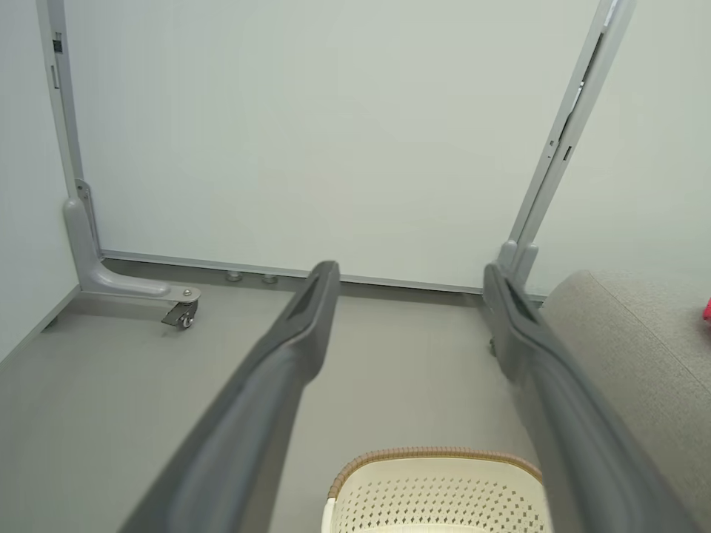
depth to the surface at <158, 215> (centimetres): 82
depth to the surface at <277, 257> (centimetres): 90
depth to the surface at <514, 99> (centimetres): 73
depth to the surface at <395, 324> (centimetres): 92
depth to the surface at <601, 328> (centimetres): 53
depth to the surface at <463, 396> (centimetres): 75
